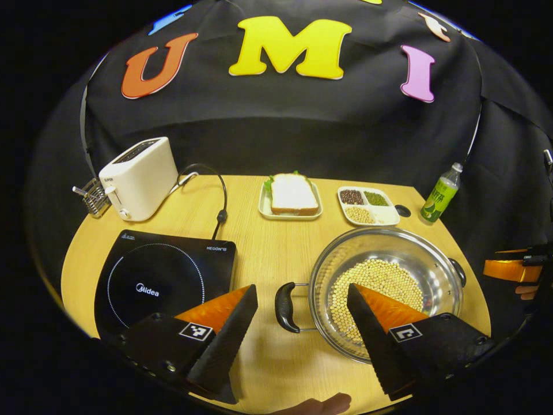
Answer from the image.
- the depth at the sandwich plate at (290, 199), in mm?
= 380
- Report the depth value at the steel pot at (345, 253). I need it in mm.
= 257
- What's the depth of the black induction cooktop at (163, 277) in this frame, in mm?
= 210
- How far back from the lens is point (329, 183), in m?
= 0.486
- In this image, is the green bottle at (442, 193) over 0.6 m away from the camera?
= nope
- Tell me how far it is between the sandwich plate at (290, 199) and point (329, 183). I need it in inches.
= 6.6
